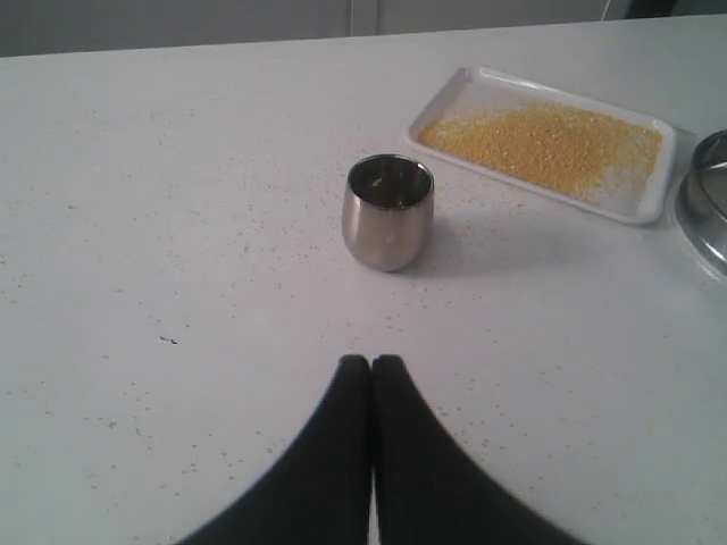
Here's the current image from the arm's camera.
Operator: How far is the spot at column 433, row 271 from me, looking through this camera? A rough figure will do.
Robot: It's roughly 469 millimetres from the lens.
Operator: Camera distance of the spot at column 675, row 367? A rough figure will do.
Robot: About 415 millimetres from the camera.
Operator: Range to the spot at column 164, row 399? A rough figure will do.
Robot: The camera is 375 millimetres from the spot at column 164, row 399.
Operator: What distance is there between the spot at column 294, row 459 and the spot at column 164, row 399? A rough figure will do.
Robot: Somewhere around 330 millimetres.
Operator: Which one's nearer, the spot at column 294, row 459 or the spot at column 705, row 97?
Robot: The spot at column 294, row 459 is nearer.
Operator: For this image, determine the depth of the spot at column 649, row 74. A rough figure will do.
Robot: The depth is 735 millimetres.
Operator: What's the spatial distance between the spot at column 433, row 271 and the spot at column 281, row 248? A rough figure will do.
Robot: About 131 millimetres apart.
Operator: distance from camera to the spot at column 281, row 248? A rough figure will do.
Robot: The depth is 478 millimetres.
